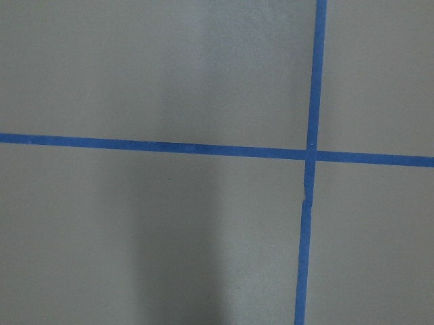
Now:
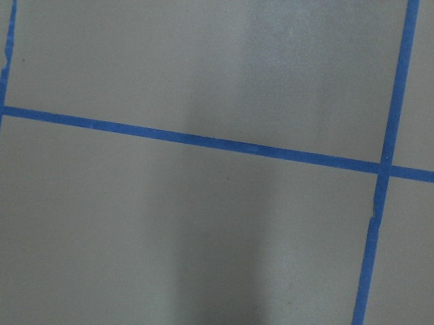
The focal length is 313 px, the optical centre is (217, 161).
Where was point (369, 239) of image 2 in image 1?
[304, 220]
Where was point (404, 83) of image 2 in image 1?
[320, 74]
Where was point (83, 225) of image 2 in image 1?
[33, 240]
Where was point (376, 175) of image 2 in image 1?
[303, 161]
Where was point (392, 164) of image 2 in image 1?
[317, 149]
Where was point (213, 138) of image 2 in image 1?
[151, 142]
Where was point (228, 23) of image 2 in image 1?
[153, 29]
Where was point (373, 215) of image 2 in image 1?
[305, 198]
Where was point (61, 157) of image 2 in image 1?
[2, 175]
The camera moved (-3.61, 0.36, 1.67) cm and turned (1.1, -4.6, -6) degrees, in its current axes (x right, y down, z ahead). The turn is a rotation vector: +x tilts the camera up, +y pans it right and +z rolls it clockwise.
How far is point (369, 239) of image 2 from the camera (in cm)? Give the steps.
In image 1: (304, 220)
Lens distortion: small
Without the rotation = (304, 220) rotated by (-1.1, 4.6, 6) degrees = (325, 238)
Disparity in x = 325 - 369 = -44 px
Pixels from centre = 325 - 217 = 108 px
Depth = (focal length * move right - pixels from centre * move ahead) / disparity = (313 * (-3.61) - 108 * 1.67) / (-44) = (-1129.93 - 180.36) / (-44) = -1310.29 / (-44) = 29.8 cm
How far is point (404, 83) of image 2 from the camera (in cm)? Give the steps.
In image 1: (320, 74)
Lens distortion: small
Without the rotation = (320, 74) rotated by (-1.1, 4.6, 6) degrees = (357, 91)
Disparity in x = 357 - 404 = -47 px
Pixels from centre = 357 - 217 = 140 px
Depth = (focal length * move right - pixels from centre * move ahead) / disparity = (313 * (-3.61) - 140 * 1.67) / (-47) = (-1129.93 - 233.8) / (-47) = -1363.73 / (-47) = 29.0 cm
